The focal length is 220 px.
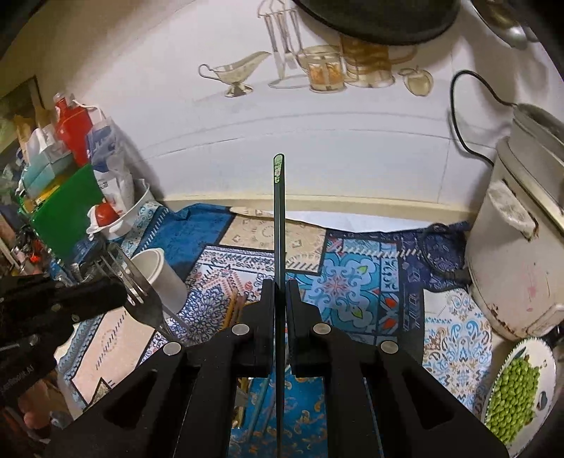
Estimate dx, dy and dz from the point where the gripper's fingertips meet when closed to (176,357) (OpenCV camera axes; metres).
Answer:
(-0.035, 0.006, -0.069)

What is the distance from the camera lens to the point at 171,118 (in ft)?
1.231

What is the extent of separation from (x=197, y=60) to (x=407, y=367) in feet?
1.474

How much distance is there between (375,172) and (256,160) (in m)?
0.221

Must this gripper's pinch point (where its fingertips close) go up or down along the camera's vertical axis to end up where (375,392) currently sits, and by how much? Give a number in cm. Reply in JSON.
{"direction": "down", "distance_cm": 1.7}

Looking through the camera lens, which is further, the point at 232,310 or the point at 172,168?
the point at 172,168

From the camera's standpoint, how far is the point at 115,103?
36.8 cm

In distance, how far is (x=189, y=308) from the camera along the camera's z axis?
0.335 meters

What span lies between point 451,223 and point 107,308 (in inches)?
19.46

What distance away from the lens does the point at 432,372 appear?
0.574ft

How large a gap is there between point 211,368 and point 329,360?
0.129ft

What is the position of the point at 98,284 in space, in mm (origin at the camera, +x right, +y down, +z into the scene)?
(-105, 30, 94)

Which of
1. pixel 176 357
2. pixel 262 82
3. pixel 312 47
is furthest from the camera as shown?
pixel 262 82

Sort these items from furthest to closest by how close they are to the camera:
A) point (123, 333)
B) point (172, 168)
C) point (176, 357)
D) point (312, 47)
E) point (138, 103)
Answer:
point (172, 168), point (138, 103), point (123, 333), point (312, 47), point (176, 357)

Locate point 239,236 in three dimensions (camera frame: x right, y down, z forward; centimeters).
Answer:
(-7.4, 0.8, 43.8)

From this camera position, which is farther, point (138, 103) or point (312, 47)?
point (138, 103)

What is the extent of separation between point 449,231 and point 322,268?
25.6cm

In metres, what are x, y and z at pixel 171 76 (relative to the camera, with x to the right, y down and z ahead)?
(-0.201, -0.302, 0.302)

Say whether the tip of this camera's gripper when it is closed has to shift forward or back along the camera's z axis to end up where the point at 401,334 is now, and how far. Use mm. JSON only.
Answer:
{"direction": "forward", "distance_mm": 98}

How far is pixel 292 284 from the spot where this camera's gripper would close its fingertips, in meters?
0.019

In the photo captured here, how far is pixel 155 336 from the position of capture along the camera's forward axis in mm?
301

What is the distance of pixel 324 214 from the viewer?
0.408 metres

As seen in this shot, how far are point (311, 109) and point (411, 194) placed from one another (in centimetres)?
23.2

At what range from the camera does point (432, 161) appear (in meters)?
0.281

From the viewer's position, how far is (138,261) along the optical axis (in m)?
0.320

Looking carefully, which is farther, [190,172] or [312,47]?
[190,172]

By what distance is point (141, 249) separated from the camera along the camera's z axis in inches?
18.88
